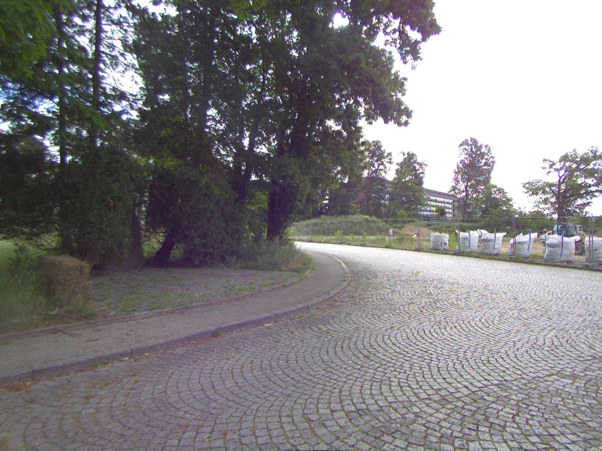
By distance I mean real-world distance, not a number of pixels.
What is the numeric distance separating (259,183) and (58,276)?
33.7 ft

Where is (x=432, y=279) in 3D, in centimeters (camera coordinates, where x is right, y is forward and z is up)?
(388, 1069, -152)

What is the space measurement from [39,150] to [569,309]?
13.2m

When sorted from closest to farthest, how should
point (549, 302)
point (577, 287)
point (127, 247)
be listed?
point (549, 302) < point (577, 287) < point (127, 247)

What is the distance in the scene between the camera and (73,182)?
9134 mm

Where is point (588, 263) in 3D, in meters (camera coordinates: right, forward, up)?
(11.69, 14.34, -1.47)

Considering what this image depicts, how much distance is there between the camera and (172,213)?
12.0 metres

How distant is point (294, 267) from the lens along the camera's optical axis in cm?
1222

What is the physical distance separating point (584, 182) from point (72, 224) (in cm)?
8175

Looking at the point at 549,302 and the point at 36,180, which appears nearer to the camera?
the point at 549,302

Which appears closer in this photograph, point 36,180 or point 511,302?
point 511,302

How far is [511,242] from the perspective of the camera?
1811 cm

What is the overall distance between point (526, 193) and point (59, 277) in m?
88.2

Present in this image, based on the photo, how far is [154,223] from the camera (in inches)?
483

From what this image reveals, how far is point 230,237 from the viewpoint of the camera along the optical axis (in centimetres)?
1370

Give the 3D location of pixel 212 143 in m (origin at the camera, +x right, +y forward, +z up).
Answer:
(-2.94, 12.63, 2.63)

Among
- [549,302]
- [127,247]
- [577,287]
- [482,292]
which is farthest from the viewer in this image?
[127,247]

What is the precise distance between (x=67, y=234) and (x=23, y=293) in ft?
12.2

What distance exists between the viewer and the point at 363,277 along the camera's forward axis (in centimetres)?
1152

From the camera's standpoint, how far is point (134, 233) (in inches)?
487

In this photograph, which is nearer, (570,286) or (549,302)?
(549,302)

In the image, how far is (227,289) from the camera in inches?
318

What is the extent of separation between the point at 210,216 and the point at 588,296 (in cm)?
1068
